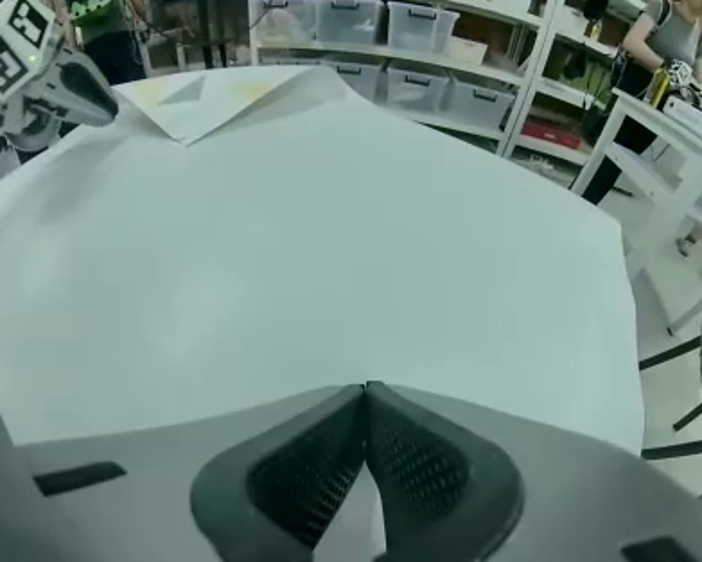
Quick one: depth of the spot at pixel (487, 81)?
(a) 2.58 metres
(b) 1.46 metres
b
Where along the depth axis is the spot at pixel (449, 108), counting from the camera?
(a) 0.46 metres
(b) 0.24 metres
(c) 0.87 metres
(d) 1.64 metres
d
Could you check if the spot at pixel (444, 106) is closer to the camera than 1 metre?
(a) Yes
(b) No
b
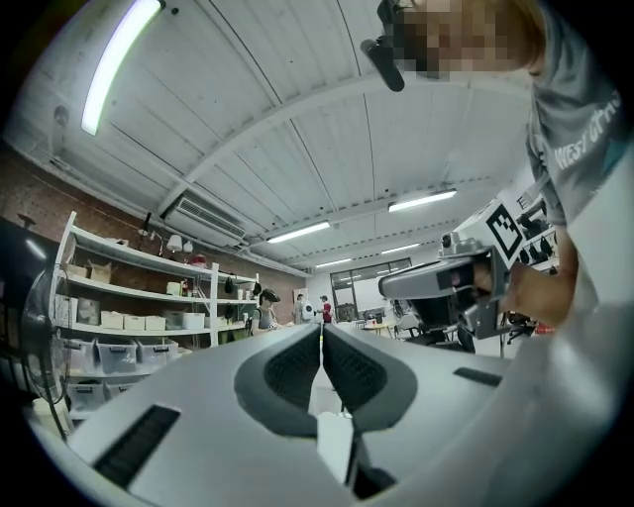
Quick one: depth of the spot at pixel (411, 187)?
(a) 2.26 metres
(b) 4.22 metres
a
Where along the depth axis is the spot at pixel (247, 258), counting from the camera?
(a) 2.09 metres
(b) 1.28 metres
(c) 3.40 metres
c
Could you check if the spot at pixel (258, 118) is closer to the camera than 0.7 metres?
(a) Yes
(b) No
b
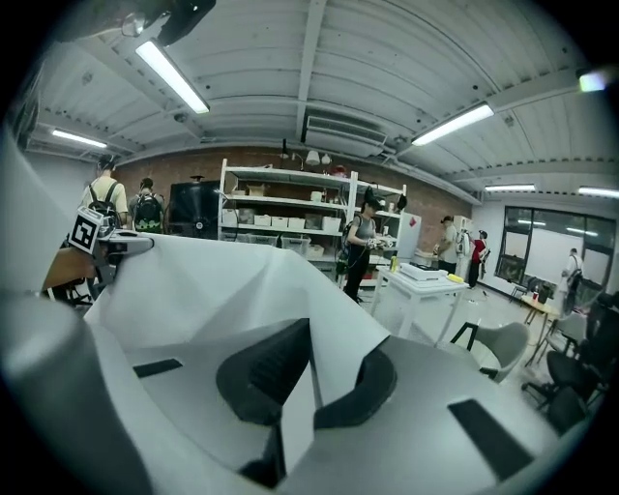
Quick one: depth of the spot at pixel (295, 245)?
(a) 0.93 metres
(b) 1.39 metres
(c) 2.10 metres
c
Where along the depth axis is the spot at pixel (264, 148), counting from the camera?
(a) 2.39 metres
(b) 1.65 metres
a
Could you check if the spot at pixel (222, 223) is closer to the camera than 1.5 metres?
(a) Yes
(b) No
b
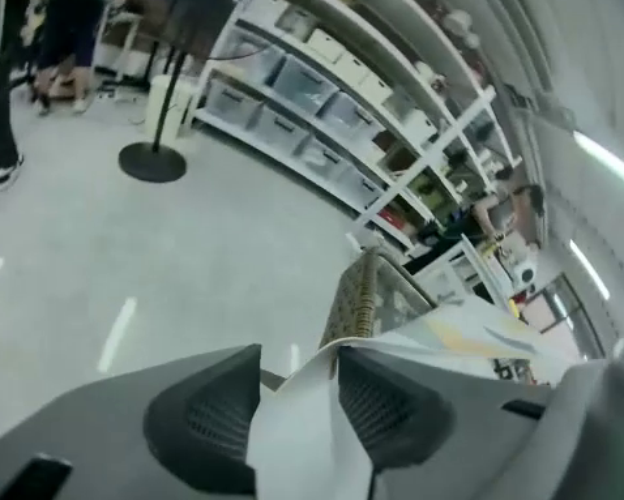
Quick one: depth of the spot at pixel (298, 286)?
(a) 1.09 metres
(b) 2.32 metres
a
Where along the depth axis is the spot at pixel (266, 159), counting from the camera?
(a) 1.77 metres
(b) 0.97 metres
a
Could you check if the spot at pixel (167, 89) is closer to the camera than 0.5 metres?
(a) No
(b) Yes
a
